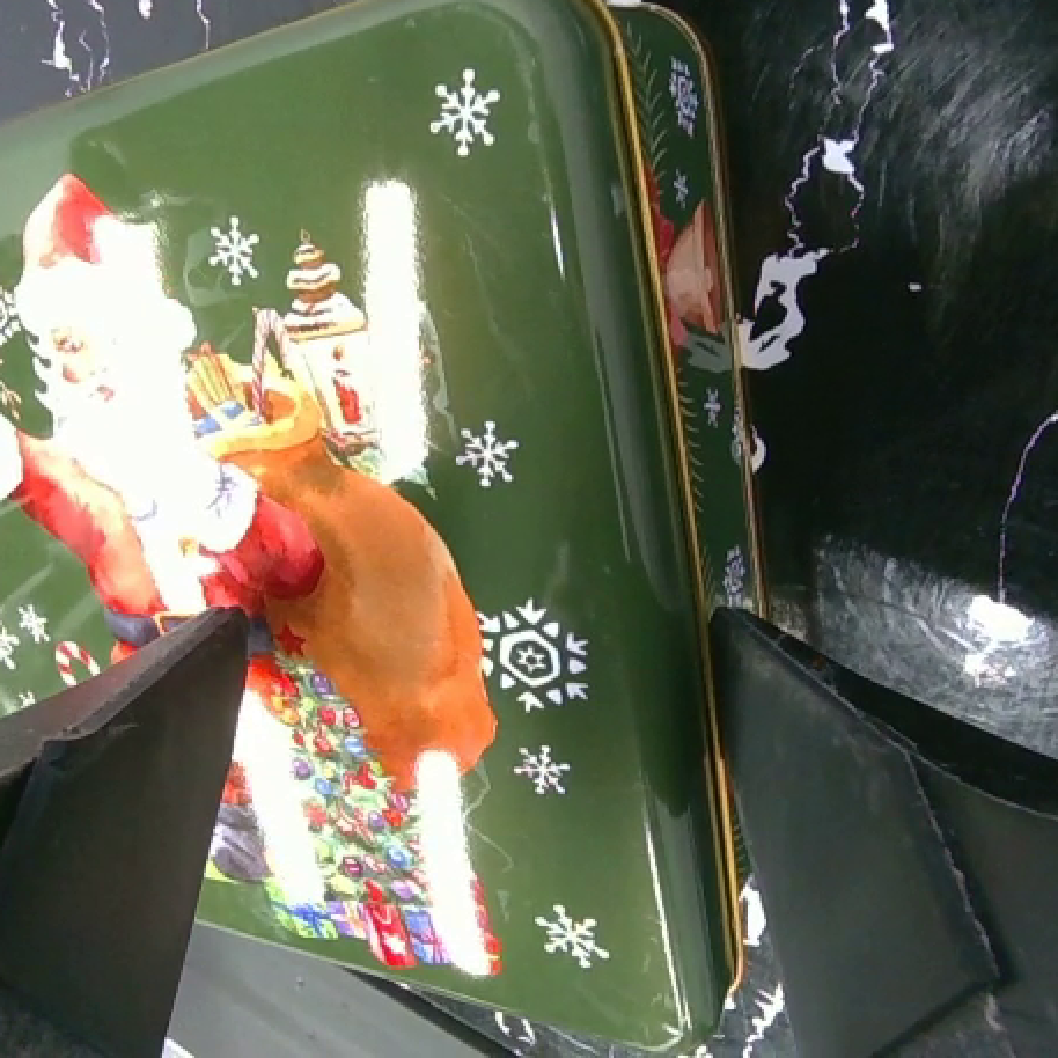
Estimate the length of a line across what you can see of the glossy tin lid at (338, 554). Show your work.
Real span ≈ 16.5 cm
Opposite edges: (172, 68), (492, 1003)
Span in pixels = sqrt((492 - 172)^2 + (1003 - 68)^2) = 988 px
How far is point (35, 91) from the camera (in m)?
0.244
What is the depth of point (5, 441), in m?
0.168
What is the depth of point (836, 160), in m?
0.144
